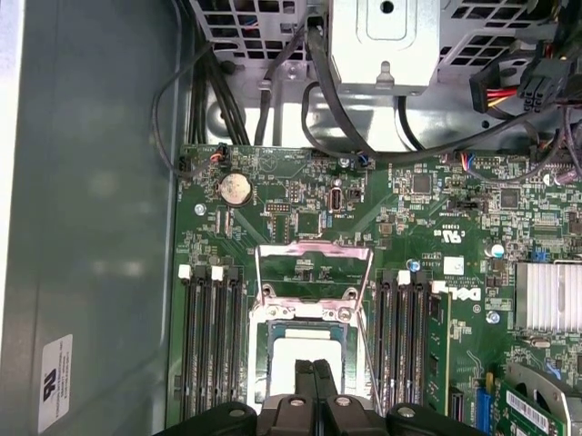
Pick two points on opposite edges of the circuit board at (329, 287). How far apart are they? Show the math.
True size ≈ 22.5 cm
Edges: (172, 285), (514, 291)
Size in the image = sqrt((514 - 172)^2 + (291 - 285)^2) = 342 px
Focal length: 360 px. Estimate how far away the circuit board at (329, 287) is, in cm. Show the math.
Distance = focal length * true size / size in the image = 360 * 22.5 / 342 = 23.7 cm
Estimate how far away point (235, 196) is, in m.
0.234
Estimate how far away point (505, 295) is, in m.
0.233
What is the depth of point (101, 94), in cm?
15.1
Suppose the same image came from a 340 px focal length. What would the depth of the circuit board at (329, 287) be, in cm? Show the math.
Distance = focal length * true size / size in the image = 340 * 22.5 / 342 = 22.4 cm
